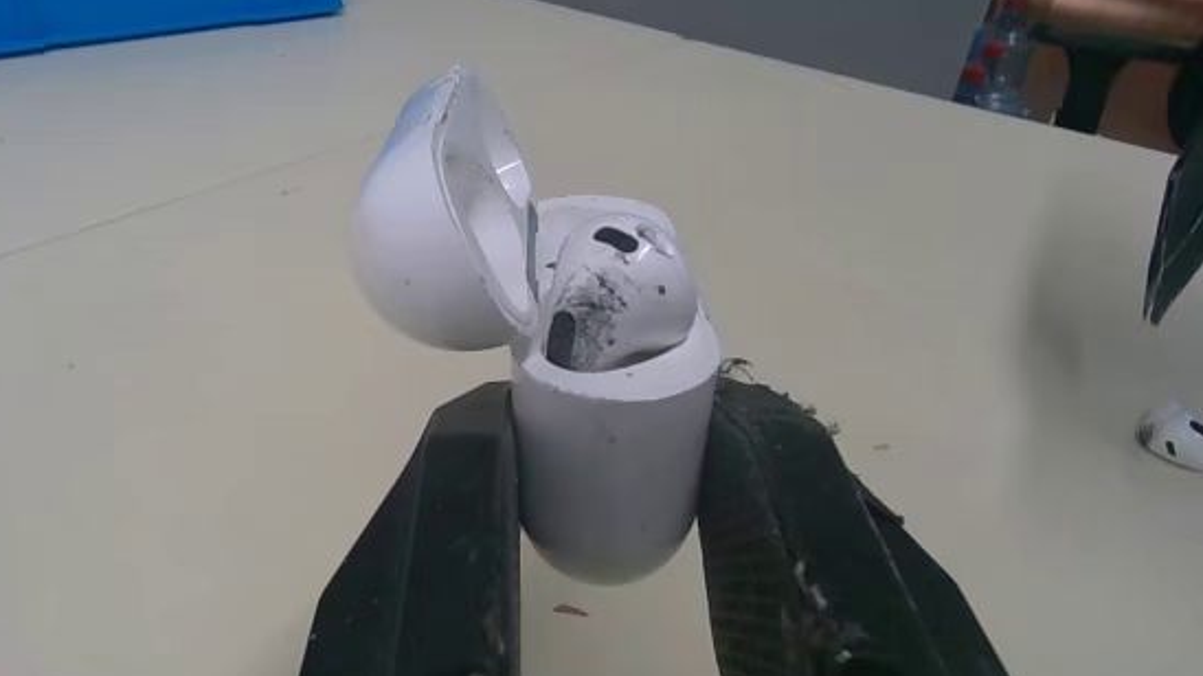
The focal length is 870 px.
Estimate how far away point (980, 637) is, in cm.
6.2
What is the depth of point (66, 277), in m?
0.275
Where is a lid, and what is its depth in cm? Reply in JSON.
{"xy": [444, 218], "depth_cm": 7.0}
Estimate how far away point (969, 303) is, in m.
0.311
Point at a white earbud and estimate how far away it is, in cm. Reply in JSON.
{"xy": [1173, 435], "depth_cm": 24.1}
